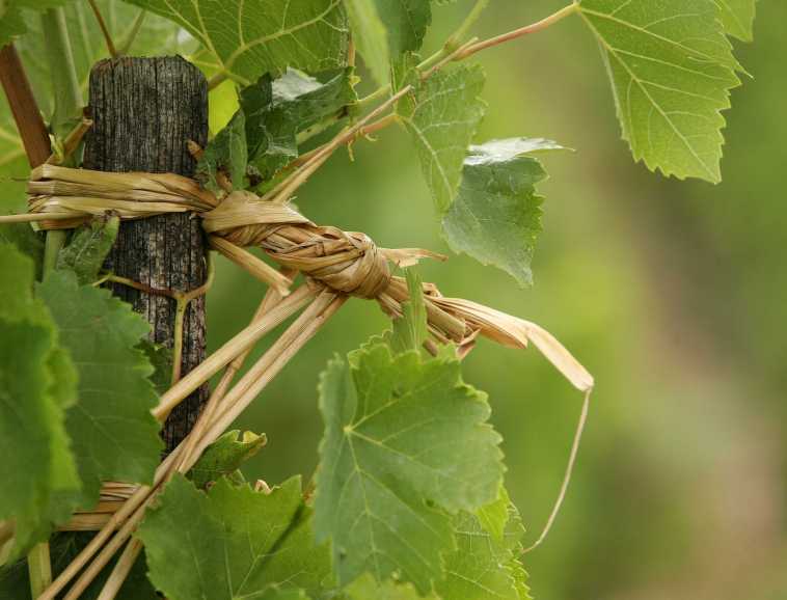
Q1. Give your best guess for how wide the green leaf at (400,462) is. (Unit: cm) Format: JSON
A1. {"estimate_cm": 7.8}

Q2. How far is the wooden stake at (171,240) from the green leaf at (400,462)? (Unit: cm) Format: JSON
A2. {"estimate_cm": 15.4}

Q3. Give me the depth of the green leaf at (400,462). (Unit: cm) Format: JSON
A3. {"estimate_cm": 67.9}

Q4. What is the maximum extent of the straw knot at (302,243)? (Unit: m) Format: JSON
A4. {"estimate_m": 0.089}

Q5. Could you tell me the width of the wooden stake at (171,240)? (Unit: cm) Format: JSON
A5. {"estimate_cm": 5.1}

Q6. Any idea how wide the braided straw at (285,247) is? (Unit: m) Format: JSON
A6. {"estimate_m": 0.035}

